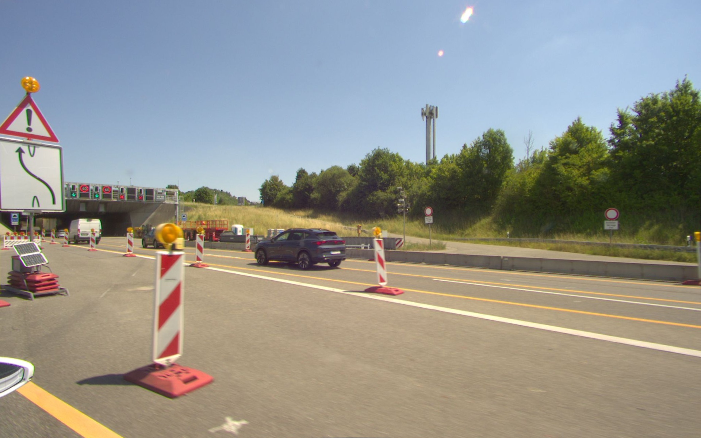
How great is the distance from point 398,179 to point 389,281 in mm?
49194

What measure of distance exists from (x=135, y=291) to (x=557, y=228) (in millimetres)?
33925

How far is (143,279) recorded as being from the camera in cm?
1041

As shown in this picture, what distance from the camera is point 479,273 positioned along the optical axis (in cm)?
1308

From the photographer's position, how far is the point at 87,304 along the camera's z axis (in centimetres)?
712

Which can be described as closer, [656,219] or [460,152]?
[656,219]

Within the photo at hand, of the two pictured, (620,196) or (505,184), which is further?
(505,184)

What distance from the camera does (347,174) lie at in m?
71.9

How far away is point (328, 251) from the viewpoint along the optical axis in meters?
12.5

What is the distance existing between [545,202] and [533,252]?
11129mm

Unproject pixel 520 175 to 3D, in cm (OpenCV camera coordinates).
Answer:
(1975, -562, 4169)

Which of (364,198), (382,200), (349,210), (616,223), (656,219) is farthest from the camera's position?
(349,210)

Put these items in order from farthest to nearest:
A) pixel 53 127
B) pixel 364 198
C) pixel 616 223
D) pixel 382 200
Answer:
pixel 364 198
pixel 382 200
pixel 616 223
pixel 53 127

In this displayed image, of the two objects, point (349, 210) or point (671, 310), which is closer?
point (671, 310)

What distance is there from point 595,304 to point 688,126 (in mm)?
29800

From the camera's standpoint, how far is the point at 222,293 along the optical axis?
8.32 metres

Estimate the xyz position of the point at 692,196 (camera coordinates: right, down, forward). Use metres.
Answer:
(23.20, -1.89, 24.32)

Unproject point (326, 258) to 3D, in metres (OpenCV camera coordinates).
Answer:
(-0.89, 1.13, 12.86)

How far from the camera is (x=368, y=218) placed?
57.8m

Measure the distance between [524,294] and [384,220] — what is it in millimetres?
44269

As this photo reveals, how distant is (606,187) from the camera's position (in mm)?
30089

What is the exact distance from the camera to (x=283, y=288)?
29.5ft

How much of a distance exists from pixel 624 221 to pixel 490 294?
26.1 meters
